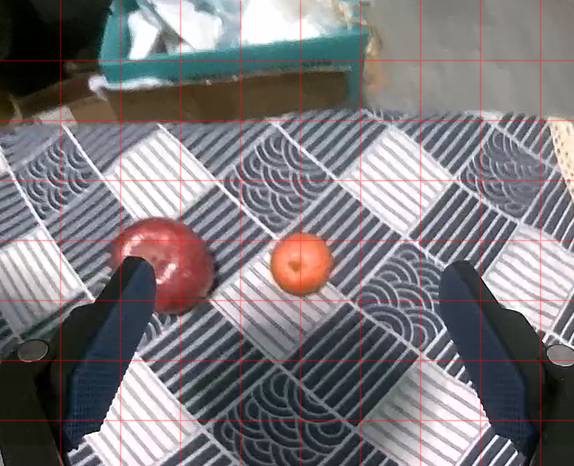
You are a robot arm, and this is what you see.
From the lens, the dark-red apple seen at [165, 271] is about 28.0 cm away.
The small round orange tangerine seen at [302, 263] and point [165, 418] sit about 15.1 cm from each other.
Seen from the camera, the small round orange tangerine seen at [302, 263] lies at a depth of 30.2 cm.
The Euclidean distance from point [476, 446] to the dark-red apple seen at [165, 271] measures 24.9 cm.
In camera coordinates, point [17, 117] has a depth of 89.3 cm.
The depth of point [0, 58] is 54.5 cm.
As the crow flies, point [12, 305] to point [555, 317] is 43.5 cm.
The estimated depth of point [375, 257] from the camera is 34.3 cm.
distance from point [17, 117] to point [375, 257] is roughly 96.4 cm
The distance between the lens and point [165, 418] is 28.4 cm.
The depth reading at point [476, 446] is 26.2 cm.
